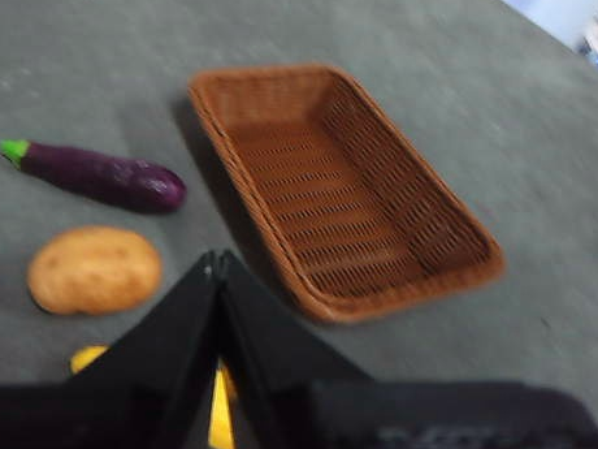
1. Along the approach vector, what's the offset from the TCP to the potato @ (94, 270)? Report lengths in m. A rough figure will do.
0.24 meters
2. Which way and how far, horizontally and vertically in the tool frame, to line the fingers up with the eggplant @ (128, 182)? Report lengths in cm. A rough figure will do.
8 centimeters left, 13 centimeters down
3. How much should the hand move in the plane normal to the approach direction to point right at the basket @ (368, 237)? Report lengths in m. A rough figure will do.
0.14 meters right, 0.20 meters down
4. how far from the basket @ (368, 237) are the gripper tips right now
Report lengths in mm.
442 millimeters
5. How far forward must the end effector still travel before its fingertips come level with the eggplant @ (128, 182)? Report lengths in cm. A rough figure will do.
34 centimeters
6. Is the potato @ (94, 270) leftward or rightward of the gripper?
left
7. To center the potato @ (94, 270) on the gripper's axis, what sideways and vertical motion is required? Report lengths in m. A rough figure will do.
0.08 meters left, 0.15 meters down
